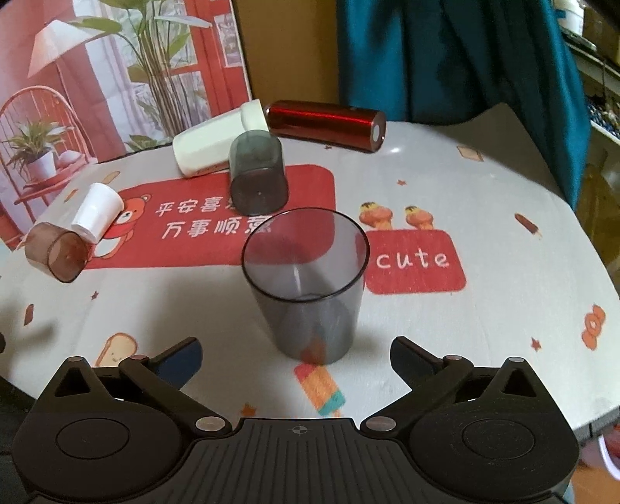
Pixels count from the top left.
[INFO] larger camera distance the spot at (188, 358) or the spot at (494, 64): The spot at (494, 64).
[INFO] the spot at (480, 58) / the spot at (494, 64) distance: 0.024 metres.
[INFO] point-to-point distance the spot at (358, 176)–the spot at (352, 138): 0.069 metres.
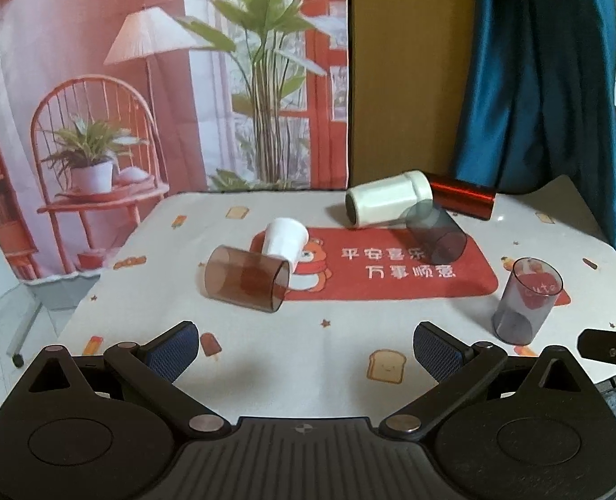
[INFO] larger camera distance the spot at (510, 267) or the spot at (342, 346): The spot at (510, 267).
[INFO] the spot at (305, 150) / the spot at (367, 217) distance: 0.391 metres.
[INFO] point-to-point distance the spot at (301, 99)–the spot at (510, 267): 0.606 metres.
